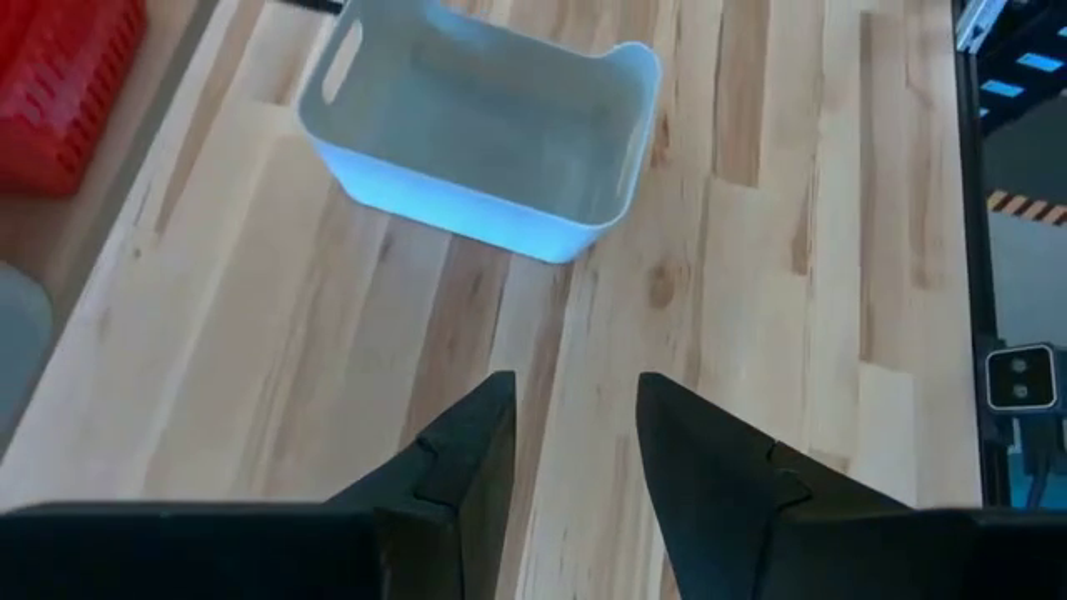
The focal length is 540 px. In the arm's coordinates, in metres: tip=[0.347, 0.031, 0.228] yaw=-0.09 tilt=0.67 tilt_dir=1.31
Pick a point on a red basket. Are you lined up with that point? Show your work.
Red basket: at (69, 39)
Spot straight below the gripper: (503, 454)
Offset right in the picture ~ -0.161 m
Offset up in the picture ~ 0.123 m
Picture right, in the arm's axes = (cos(yaw), sin(yaw)) = (cos(-0.09), sin(-0.09)) = (0.996, -0.090)
Picture up, in the arm's axes = (-sin(yaw), cos(yaw)) = (0.090, 0.996)
Move = offset right * picture right + offset up * picture up = -0.161 * (0.996, -0.090) + 0.123 * (0.090, 0.996) = (-0.149, 0.137) m
Target = tip + move = (0.347, 0.031) + (-0.149, 0.137) = (0.198, 0.168) m
Length of the move = sqrt((-0.149)**2 + 0.137**2) = 0.202 m
Lined up (within 0.02 m)? 0.202 >= 0.02, so no
